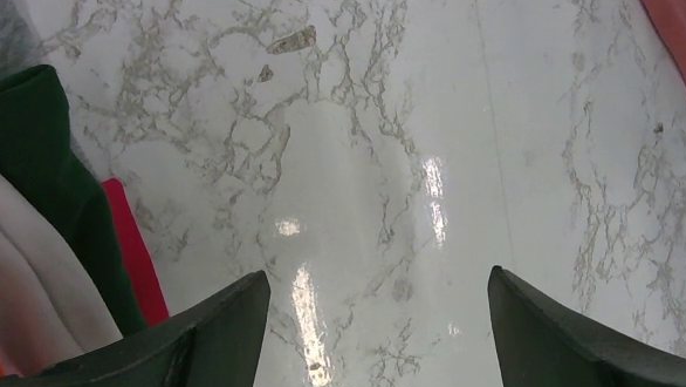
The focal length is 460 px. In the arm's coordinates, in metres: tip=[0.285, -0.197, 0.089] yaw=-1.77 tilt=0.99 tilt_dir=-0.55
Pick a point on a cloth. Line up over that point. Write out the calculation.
Cloth: at (40, 165)
Where the gripper would land: (302, 268)
Error right in the image ≈ -0.094 m
Error up in the image ≈ 0.036 m
Image right, in the arm's axes = (cos(yaw), sin(yaw)) = (cos(-1.77), sin(-1.77)) = (-0.198, -0.980)
Image up, in the arm's axes = (-sin(yaw), cos(yaw)) = (0.980, -0.198)
Move = error right * image right + error up * image up = -0.094 * (-0.198, -0.980) + 0.036 * (0.980, -0.198) = (0.054, 0.085) m
New position = tip + move = (0.285, -0.197) + (0.054, 0.085) = (0.339, -0.112) m
Length of the move = sqrt(0.054^2 + 0.085^2) = 0.101 m
Already lined up (within 0.02 m)? 0.101 >= 0.02, so no
